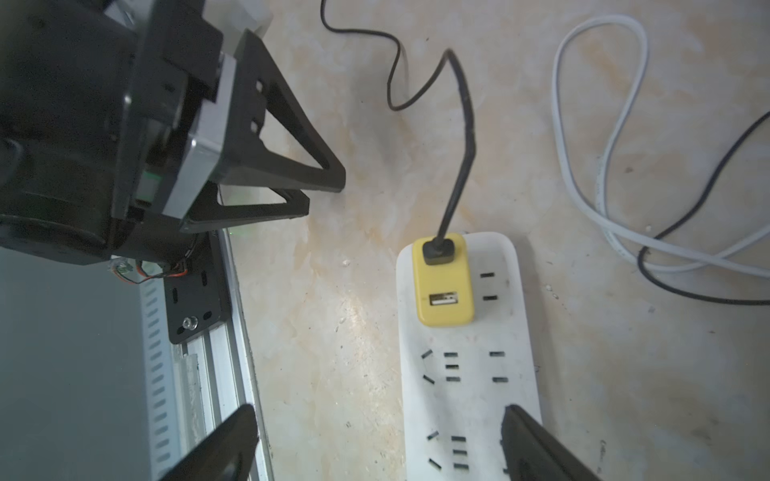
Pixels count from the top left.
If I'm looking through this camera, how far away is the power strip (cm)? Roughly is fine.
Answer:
Maybe 16 centimetres.
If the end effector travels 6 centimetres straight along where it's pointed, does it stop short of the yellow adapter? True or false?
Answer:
False
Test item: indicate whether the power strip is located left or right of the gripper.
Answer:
Right!
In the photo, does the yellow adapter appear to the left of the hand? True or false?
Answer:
False
